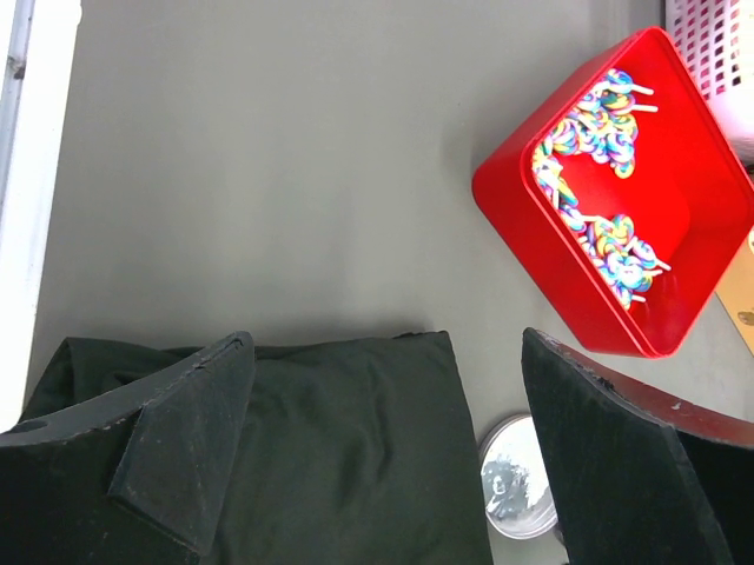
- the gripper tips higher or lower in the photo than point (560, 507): higher
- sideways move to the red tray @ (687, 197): 27.6 centimetres to the right
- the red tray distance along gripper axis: 25.1 centimetres
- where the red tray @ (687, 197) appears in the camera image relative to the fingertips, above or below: above
